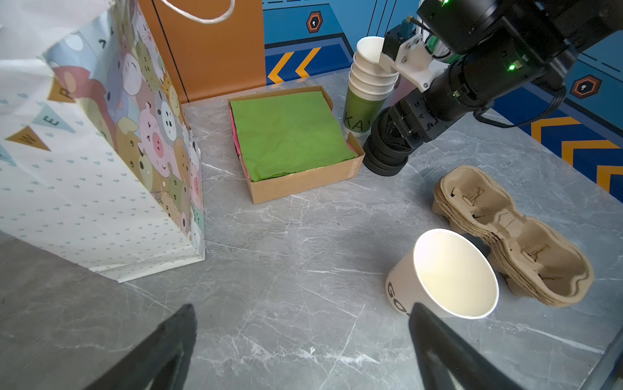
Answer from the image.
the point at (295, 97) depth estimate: 46cm
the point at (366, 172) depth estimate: 44cm
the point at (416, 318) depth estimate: 9cm
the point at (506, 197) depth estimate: 36cm
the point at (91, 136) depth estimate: 13cm
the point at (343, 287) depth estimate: 32cm
